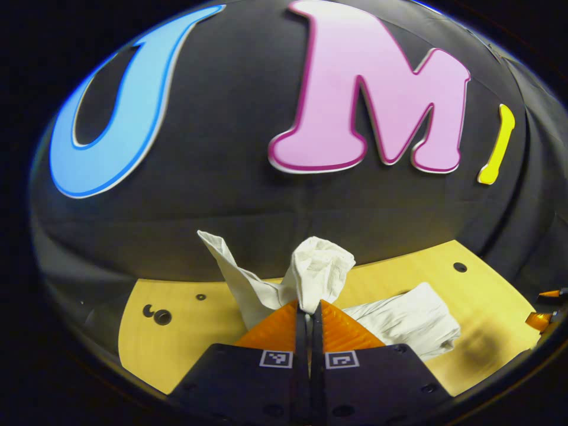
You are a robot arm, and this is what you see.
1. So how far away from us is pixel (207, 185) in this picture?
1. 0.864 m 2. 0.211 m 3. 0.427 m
2
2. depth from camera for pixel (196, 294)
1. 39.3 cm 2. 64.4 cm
1
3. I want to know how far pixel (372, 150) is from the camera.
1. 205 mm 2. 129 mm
1
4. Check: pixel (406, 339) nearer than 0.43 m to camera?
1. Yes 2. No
1
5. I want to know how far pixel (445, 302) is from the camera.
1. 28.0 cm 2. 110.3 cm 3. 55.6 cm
1
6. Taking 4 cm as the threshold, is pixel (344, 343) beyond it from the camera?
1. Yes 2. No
1
